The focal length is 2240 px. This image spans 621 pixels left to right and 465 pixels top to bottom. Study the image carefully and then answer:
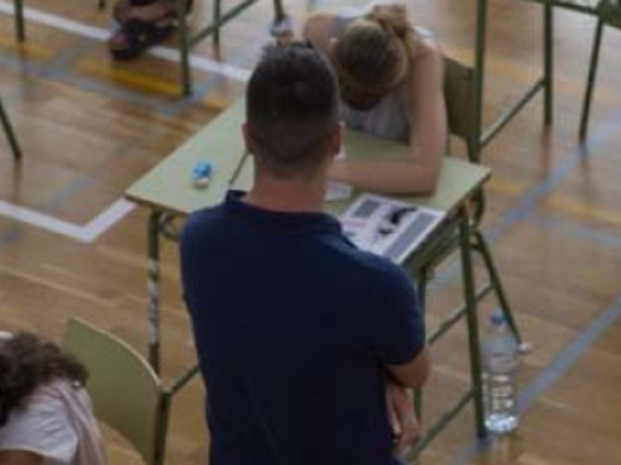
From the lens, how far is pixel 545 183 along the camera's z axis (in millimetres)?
7112

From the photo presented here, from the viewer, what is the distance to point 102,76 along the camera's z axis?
25.6 ft

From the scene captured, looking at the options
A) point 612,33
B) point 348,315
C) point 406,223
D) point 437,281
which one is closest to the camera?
point 348,315

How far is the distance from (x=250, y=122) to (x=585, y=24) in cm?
424

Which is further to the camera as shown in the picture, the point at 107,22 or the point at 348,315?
the point at 107,22

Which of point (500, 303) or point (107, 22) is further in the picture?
point (107, 22)

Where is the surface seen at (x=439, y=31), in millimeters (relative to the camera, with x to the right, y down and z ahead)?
(453, -708, 7920)

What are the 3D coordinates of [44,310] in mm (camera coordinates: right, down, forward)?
(-783, 229, 6584)

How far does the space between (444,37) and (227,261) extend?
4.13 m

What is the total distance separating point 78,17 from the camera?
8.20 m

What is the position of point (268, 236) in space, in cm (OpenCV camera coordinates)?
(-7, 1, 384)

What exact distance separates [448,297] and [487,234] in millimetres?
351

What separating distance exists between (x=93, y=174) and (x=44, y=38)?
992 millimetres

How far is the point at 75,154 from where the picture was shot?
735 cm

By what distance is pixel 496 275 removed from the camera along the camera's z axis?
245 inches

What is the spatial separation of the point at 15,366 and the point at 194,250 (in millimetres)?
773

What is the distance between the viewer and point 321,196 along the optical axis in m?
3.91

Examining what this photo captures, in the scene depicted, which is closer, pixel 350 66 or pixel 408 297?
pixel 408 297

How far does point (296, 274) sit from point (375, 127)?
206 cm

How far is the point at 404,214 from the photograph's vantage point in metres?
5.55

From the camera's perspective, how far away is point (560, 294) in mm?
6593

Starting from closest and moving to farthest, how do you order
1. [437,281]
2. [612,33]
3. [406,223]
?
[406,223] → [437,281] → [612,33]

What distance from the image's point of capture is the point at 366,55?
5.57m
